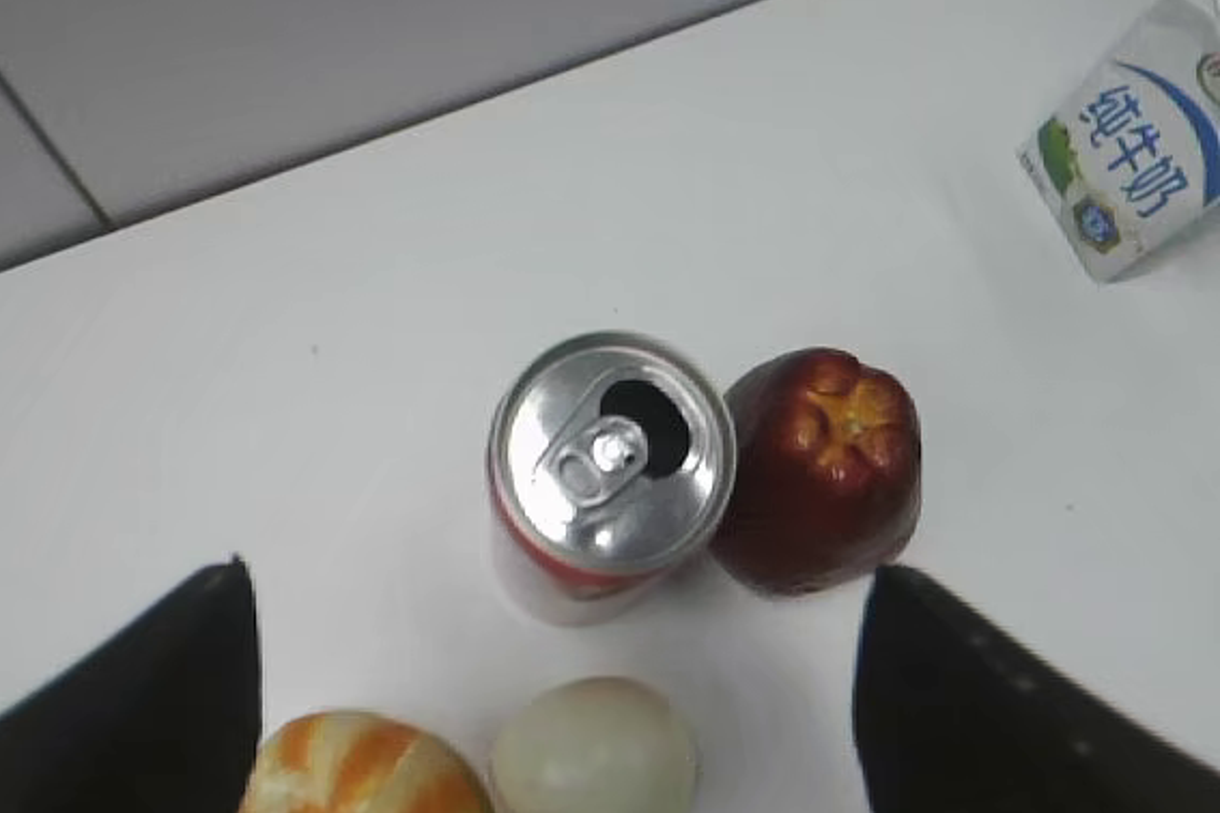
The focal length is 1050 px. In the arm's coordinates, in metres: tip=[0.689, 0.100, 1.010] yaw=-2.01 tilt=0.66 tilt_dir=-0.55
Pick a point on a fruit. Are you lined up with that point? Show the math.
Fruit: pixel (825, 497)
Going straight down, the gripper lands at: (482, 679)
Gap right in the picture ≈ 0.089 m
Gap up in the picture ≈ 0.047 m
Picture right, in the arm's axes = (cos(yaw), sin(yaw)) = (cos(-2.01), sin(-2.01)) = (-0.425, -0.905)
Picture up, in the arm's axes = (-sin(yaw), cos(yaw)) = (0.905, -0.425)
Move = gap right × picture right + gap up × picture up = 0.089 × (-0.425, -0.905) + 0.047 × (0.905, -0.425) = (0.005, -0.101) m
Target = tip + move = (0.689, 0.100) + (0.005, -0.101) = (0.694, -0.001) m
Distance to move = √(0.005² + (-0.101)²) = 0.101 m
Lined up (within 0.02 m)? 0.101 ≥ 0.02, so no
